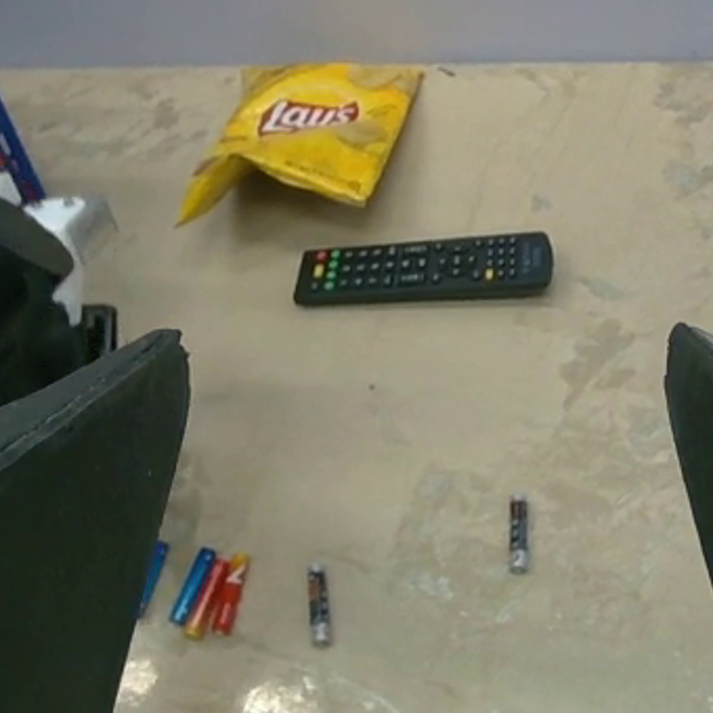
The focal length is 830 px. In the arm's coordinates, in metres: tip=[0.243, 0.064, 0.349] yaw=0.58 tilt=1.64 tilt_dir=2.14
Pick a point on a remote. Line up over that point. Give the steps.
Remote: at (506, 265)
Where the gripper would land: below the picture
Gap right in the picture ≈ 0.004 m
Gap up in the picture ≈ 0.294 m
Picture right, in the arm's axes = (cos(yaw), sin(yaw)) = (cos(0.58), sin(0.58)) = (0.836, 0.548)
Picture up, in the arm's axes = (-sin(yaw), cos(yaw)) = (-0.548, 0.836)
Move = gap right × picture right + gap up × picture up = 0.004 × (0.836, 0.548) + 0.294 × (-0.548, 0.836) = (-0.158, 0.248) m
Target = tip + move = (0.243, 0.064) + (-0.158, 0.248) = (0.085, 0.312) m
Length of the move = √((-0.158)² + 0.248²) = 0.294 m
Lined up before the move (within 0.02 m)? 0.294 ≥ 0.02, so no
